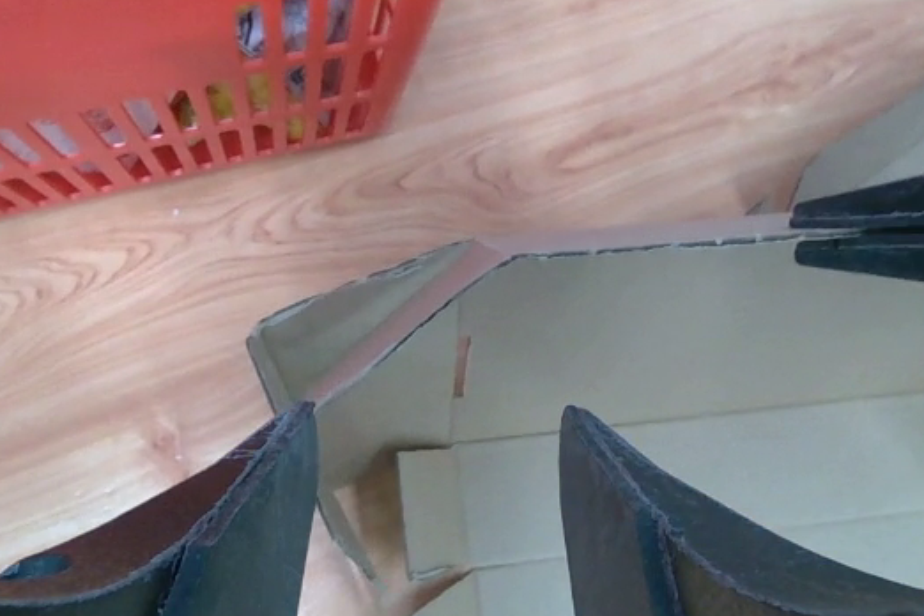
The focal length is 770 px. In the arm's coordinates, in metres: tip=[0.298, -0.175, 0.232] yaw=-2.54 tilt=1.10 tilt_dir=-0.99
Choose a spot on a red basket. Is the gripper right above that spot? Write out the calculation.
Red basket: at (25, 57)
Spot straight below the gripper: (409, 463)
Error right in the image: about -0.119 m
Error up in the image: about 0.109 m
Image right, in the arm's axes = (cos(yaw), sin(yaw)) = (cos(-2.54), sin(-2.54)) = (-0.824, -0.566)
Image up, in the arm's axes = (-sin(yaw), cos(yaw)) = (0.566, -0.824)
Move = error right * image right + error up * image up = -0.119 * (-0.824, -0.566) + 0.109 * (0.566, -0.824) = (0.160, -0.022) m
Goal = tip + move = (0.298, -0.175) + (0.160, -0.022) = (0.458, -0.197) m
Length of the move = sqrt(0.160^2 + (-0.022)^2) = 0.162 m
Lined up (within 0.02 m)? 0.162 >= 0.02, so no
